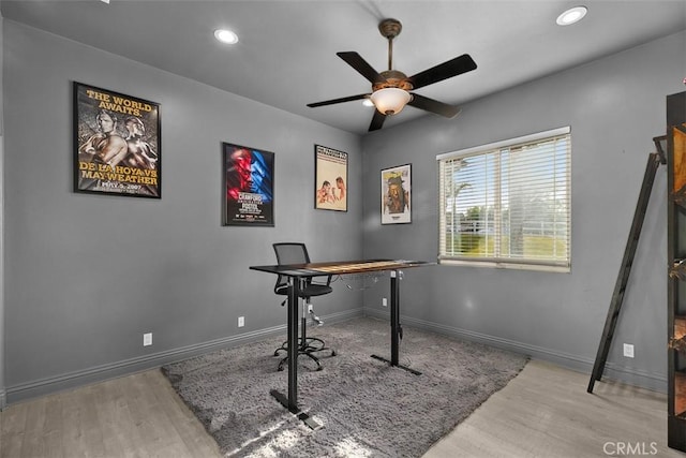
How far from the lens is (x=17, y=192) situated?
2361 mm

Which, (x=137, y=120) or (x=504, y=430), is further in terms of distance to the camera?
(x=137, y=120)

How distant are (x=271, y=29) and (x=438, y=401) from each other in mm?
3095

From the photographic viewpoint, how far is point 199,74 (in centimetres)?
314

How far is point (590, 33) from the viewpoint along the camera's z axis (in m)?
2.47

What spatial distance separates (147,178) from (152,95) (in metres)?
0.79

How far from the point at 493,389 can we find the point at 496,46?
282 centimetres

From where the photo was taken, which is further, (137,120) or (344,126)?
(344,126)

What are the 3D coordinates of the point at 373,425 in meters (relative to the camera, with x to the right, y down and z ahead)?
(0.20, 1.28, 2.07)

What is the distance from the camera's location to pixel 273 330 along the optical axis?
388 centimetres

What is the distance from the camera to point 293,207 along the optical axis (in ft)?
13.6

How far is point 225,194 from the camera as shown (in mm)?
3486

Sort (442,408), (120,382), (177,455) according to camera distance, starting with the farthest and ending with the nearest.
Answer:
(120,382) → (442,408) → (177,455)

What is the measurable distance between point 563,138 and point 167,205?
3.90 metres

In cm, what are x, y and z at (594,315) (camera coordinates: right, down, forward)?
(227, 78, 287)

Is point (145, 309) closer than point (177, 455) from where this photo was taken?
No

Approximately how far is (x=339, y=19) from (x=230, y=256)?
2.53m

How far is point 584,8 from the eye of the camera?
217 centimetres

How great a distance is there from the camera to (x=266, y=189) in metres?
3.85

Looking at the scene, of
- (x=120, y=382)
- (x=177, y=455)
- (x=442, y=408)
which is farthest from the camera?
(x=120, y=382)

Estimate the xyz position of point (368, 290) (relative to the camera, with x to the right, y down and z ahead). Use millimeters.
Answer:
(391, 949, 4934)

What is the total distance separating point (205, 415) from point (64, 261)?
168 cm

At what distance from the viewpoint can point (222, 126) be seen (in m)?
3.48
